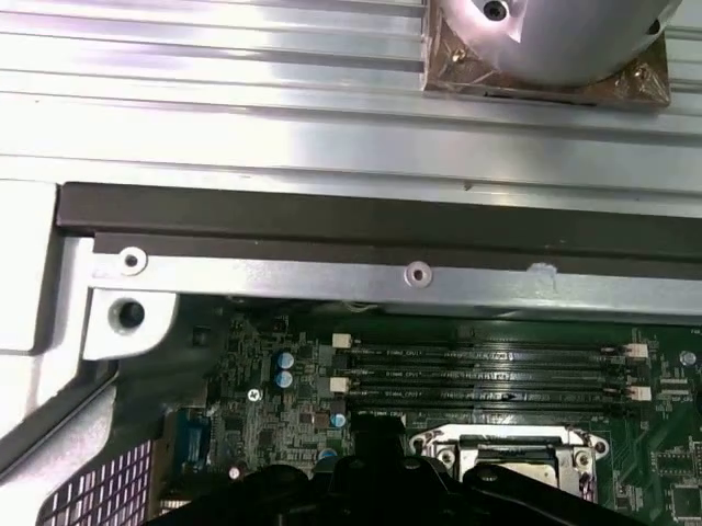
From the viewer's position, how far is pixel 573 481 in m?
0.213

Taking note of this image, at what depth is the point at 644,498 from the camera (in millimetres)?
221

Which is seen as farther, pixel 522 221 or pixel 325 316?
pixel 325 316

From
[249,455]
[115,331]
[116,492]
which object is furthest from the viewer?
[249,455]

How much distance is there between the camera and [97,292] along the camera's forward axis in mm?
74

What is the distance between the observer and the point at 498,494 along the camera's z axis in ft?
0.337

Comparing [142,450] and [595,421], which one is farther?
[595,421]

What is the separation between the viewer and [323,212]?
0.078 metres

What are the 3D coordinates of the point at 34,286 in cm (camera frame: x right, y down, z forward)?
(-5.1, 0.3, 7.0)

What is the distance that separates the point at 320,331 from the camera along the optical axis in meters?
0.225

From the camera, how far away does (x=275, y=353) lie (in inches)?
8.73

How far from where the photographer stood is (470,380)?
0.734 feet

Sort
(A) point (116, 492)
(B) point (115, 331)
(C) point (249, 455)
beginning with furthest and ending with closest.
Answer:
(C) point (249, 455) > (A) point (116, 492) > (B) point (115, 331)

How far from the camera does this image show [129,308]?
7.9cm

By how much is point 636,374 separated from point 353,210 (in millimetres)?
207

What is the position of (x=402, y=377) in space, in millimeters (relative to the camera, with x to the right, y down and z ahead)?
(27, 55, 222)

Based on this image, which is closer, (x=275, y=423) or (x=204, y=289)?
(x=204, y=289)

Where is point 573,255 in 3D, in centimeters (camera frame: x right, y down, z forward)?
(4.2, -0.3, 8.0)

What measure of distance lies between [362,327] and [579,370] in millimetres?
117

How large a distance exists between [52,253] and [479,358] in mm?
200

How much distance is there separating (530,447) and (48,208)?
0.226 m

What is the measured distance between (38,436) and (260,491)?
0.156ft
